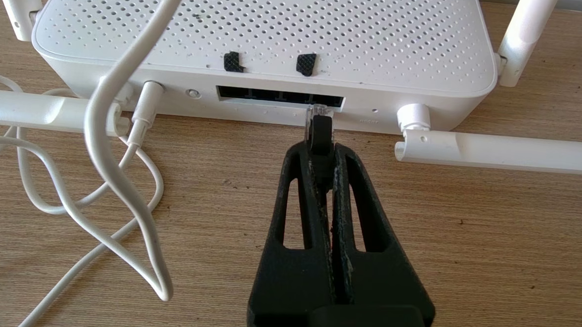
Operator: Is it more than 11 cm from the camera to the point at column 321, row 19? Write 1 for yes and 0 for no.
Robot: 1
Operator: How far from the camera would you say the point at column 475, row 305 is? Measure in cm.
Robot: Approximately 15 cm.
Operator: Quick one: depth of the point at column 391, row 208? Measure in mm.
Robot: Approximately 169 mm.
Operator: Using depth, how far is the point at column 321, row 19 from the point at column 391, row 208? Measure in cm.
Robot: Approximately 11 cm.
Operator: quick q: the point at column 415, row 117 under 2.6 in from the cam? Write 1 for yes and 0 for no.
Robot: 0
